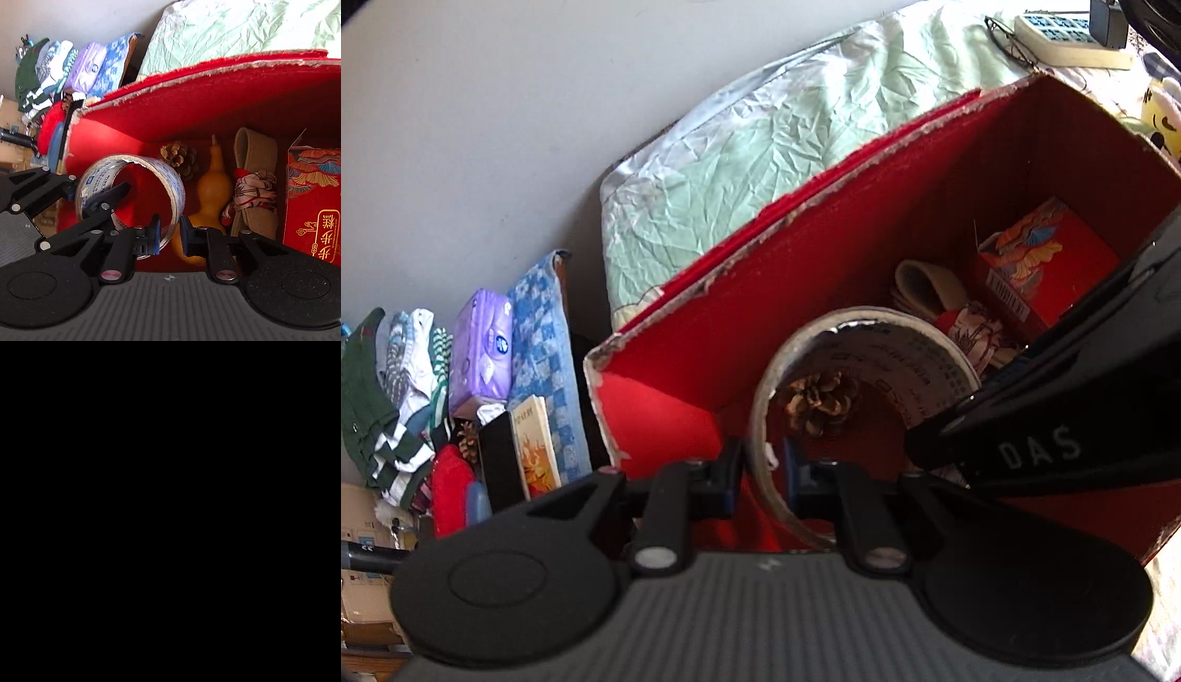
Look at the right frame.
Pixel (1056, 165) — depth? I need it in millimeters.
176 millimeters.
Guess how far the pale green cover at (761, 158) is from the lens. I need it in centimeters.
35.8 centimeters.
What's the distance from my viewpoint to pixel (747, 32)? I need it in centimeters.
37.4 centimeters.
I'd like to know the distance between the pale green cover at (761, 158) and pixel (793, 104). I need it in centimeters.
9.0 centimeters.
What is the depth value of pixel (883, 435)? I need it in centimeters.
22.7 centimeters.
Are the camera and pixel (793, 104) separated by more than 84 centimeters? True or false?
False.
